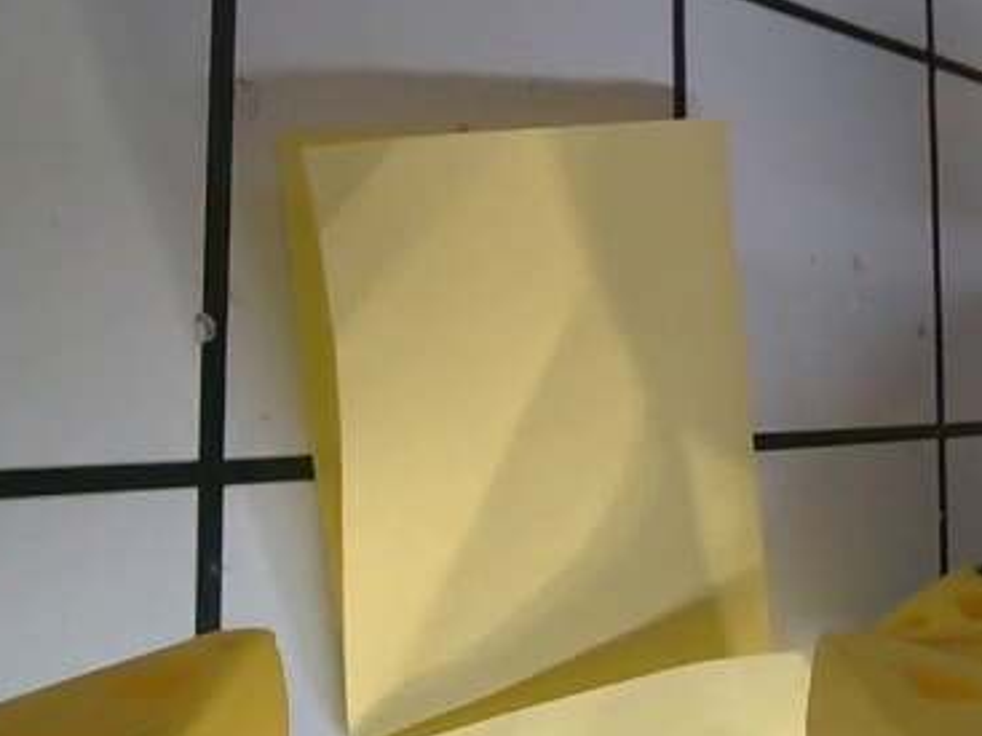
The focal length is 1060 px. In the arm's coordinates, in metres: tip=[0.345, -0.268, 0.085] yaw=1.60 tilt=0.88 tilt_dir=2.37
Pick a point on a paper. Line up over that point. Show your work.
Paper: pixel (523, 351)
Spot straight below the gripper: (191, 580)
Offset right in the image ≈ 0.056 m
Offset up in the image ≈ 0.034 m
Image right, in the arm's axes = (cos(yaw), sin(yaw)) = (cos(1.60), sin(1.60)) = (-0.029, 1.000)
Image up, in the arm's axes = (-sin(yaw), cos(yaw)) = (-1.000, -0.029)
Move = offset right × image right + offset up × image up = 0.056 × (-0.029, 1.000) + 0.034 × (-1.000, -0.029) = (-0.036, 0.055) m
New position = tip + move = (0.345, -0.268) + (-0.036, 0.055) = (0.309, -0.213) m
Distance to move = √((-0.036)² + 0.055²) = 0.066 m
Lined up already (within 0.02 m)? 0.066 ≥ 0.02, so no
